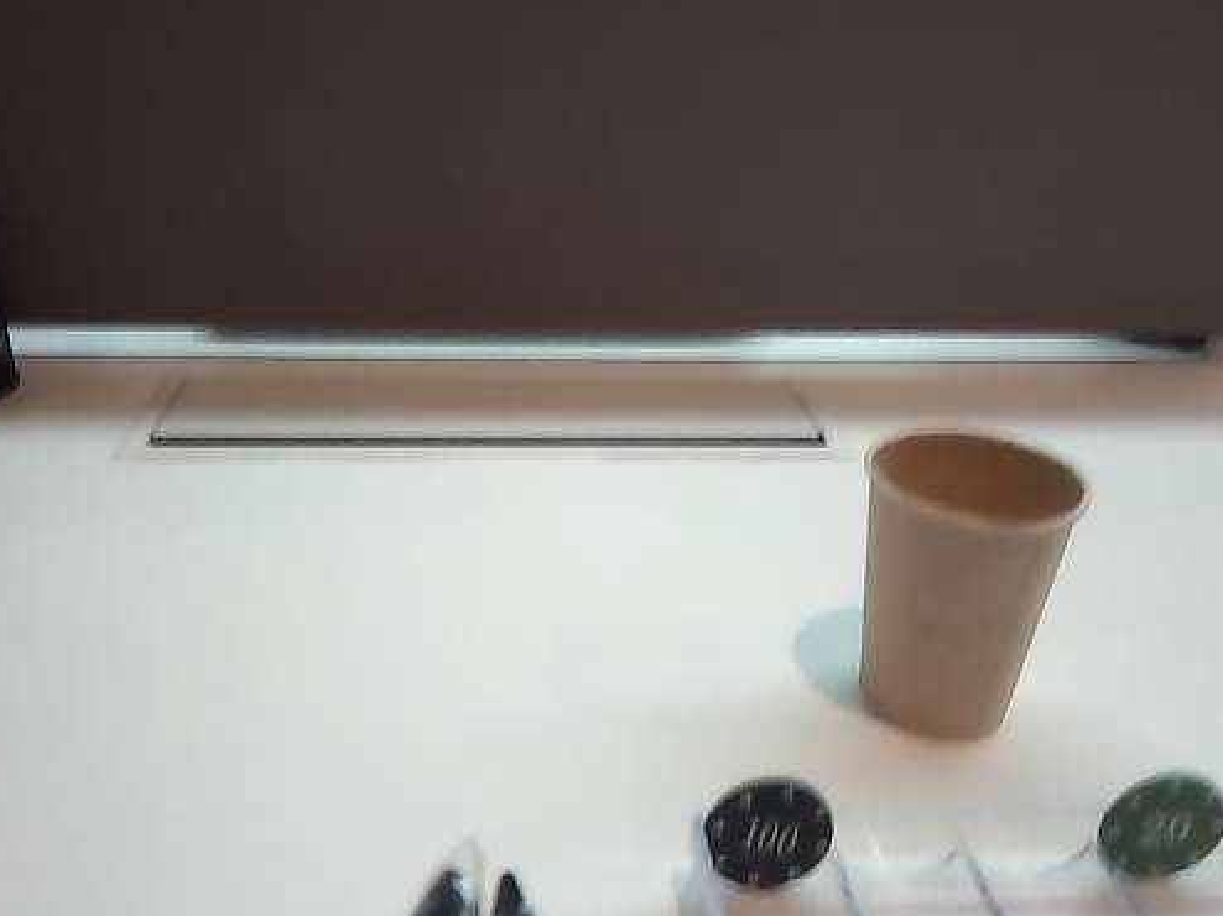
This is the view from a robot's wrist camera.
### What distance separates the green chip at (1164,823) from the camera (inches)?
13 inches or so.

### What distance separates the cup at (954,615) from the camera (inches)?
15 inches or so.

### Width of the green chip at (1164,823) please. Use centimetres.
Approximately 4 centimetres.

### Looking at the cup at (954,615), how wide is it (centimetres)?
I'd estimate 6 centimetres.

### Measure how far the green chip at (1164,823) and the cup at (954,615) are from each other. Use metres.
~0.08 metres

